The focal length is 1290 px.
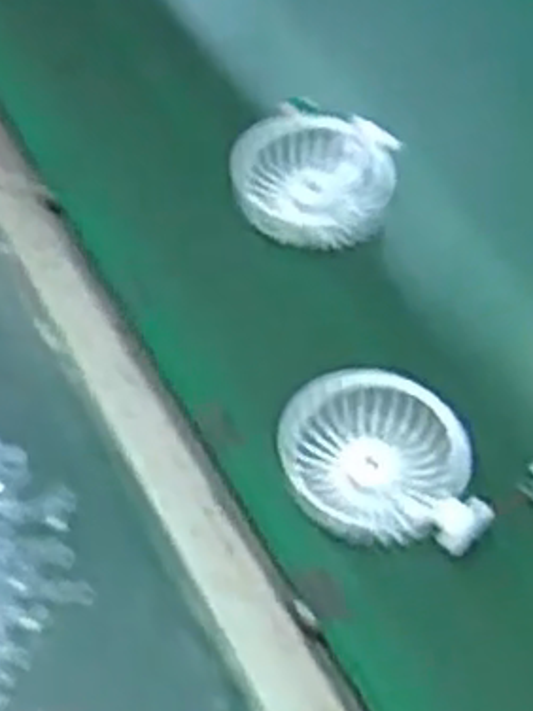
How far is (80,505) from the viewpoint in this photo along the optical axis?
0.661 m

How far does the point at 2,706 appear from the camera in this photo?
0.601 metres

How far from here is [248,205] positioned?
79.0cm

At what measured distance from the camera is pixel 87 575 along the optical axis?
25.09 inches

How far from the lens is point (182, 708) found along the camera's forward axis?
59.8cm

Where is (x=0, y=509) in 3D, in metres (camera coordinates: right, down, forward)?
(-0.135, 0.078, 0.660)

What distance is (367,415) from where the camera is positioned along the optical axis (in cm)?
70.2

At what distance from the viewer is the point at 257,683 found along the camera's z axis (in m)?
0.612

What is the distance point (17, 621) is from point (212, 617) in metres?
0.093

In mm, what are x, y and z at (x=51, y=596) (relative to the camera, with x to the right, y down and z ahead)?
(-104, 116, 632)

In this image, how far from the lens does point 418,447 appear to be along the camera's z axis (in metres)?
0.708

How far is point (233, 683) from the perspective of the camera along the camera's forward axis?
1.994 ft

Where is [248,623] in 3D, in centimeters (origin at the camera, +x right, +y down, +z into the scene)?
(-0.9, 12.9, 63.3)

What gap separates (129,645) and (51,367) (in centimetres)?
16.6

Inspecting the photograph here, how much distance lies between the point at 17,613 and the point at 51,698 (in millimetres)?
46

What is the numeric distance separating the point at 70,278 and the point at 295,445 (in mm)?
184
